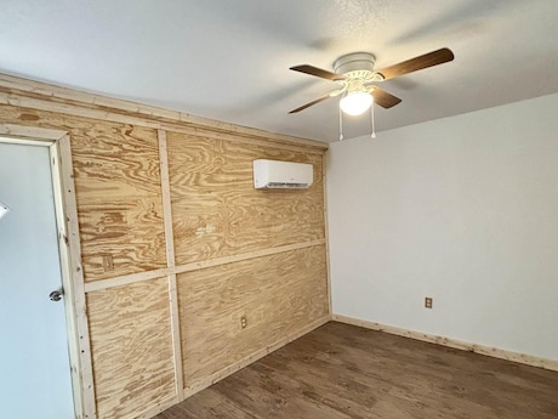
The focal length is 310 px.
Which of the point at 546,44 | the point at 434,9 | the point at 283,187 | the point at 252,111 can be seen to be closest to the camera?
the point at 434,9

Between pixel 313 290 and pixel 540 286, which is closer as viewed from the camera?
pixel 540 286

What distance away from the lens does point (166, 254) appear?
2.42 meters

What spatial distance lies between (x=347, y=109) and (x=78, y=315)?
2.10 metres

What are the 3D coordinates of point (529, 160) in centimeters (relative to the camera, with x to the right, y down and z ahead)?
(221, -41, 293)

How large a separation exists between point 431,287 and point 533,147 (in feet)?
5.24

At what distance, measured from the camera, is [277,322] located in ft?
11.2

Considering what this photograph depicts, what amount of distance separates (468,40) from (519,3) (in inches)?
11.2

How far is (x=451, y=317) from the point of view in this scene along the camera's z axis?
3.32 m

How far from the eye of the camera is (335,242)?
423 centimetres

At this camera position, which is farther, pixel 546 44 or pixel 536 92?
pixel 536 92

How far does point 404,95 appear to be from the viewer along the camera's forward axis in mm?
2544

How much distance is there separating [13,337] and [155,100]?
70.3 inches

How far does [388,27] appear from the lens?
5.03 feet

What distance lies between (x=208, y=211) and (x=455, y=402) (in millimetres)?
2513

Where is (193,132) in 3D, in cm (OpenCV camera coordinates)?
(-76, -65, 270)

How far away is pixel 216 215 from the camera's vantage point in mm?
2864

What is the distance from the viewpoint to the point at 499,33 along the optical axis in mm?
1673

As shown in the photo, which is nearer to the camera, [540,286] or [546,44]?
[546,44]

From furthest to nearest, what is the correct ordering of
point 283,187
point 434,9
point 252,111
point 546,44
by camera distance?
point 283,187 → point 252,111 → point 546,44 → point 434,9

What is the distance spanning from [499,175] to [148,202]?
10.4ft

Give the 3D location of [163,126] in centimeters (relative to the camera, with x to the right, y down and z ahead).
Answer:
(-93, -64, 246)

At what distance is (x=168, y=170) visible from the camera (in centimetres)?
247
